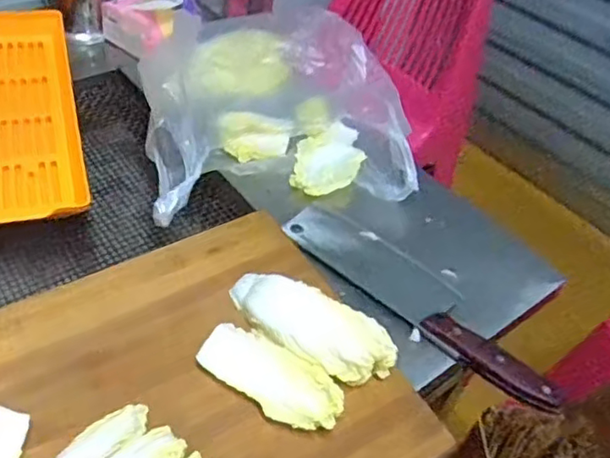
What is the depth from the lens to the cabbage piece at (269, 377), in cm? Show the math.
Edges: (204, 341), (337, 418)
Physical span across the view ≈ 12.3 cm
Span in pixels = √((337 - 204)² + (418 - 341)²) = 154 px
Focal length ≈ 610 px
Depth = focal length × physical span / span in pixels = 610 × 12.3 / 154 = 48.7 cm
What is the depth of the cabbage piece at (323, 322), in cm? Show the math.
Edges: (235, 282), (390, 371)
Physical span across the view ≈ 15.0 cm
Span in pixels = √((390 - 235)² + (371 - 282)²) = 179 px
Depth = focal length × physical span / span in pixels = 610 × 15.0 / 179 = 51.1 cm
